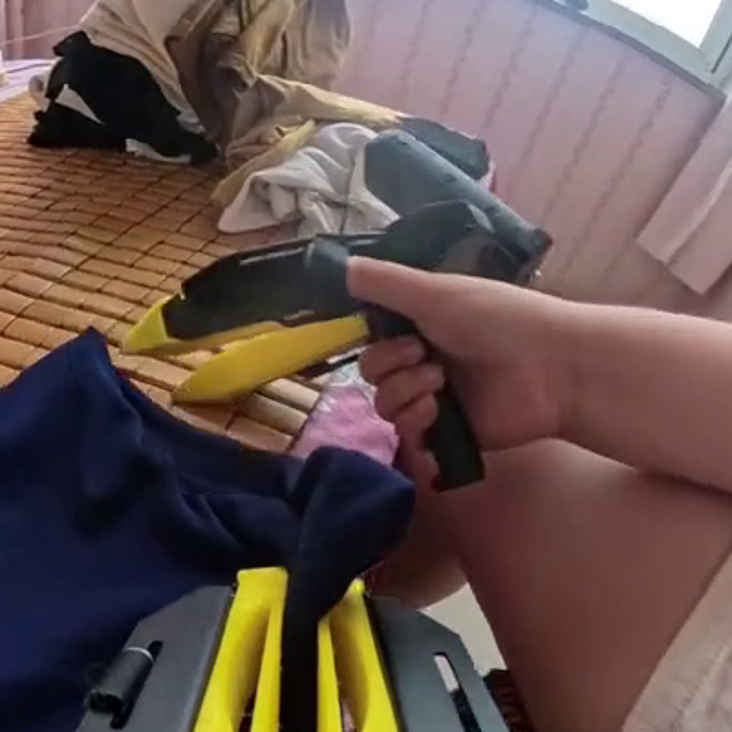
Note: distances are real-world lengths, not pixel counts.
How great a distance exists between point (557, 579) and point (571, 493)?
0.043m

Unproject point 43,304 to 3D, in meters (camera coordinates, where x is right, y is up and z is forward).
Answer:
(-0.228, 0.062, 0.341)

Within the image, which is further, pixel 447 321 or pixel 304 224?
pixel 304 224

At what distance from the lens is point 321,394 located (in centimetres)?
33.3

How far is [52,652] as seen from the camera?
15.8 cm

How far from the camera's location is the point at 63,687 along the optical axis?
0.494ft

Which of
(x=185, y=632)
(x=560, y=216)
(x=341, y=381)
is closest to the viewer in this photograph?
(x=185, y=632)

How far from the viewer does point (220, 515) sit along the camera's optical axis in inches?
8.74

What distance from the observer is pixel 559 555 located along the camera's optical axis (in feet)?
0.748

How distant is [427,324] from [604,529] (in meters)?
0.122

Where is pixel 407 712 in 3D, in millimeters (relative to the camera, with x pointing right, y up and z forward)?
(8, -54, 69)

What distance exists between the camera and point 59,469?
223 mm

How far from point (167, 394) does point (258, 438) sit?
0.063 meters

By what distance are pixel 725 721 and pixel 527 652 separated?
10.8 centimetres

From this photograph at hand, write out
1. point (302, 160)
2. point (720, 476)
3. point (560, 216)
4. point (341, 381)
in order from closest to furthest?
point (720, 476)
point (341, 381)
point (302, 160)
point (560, 216)

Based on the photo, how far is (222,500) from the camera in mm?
229

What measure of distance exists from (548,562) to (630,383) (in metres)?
0.095

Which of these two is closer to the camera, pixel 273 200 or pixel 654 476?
pixel 654 476

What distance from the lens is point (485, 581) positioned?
0.264 metres

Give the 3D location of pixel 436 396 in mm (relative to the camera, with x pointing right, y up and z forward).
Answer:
(32, -13, 236)

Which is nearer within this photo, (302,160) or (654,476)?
(654,476)

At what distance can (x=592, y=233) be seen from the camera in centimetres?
144.9

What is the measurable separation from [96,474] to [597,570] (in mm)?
239
